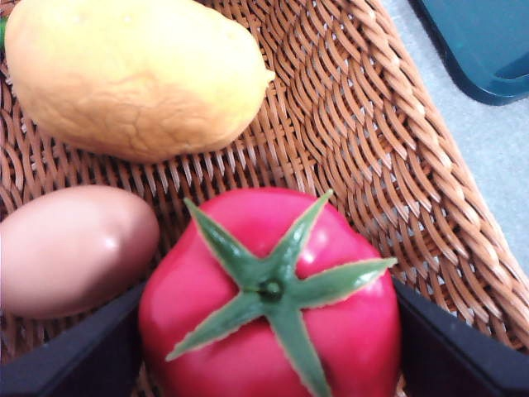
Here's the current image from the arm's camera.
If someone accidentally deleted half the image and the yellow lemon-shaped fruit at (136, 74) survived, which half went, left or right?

Right.

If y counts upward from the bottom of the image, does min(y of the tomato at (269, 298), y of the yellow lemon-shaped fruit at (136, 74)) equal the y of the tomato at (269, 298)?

Yes.

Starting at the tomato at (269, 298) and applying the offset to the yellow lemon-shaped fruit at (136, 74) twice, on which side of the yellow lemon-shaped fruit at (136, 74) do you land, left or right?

Left.

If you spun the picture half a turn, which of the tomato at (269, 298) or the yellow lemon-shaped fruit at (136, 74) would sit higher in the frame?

The tomato.

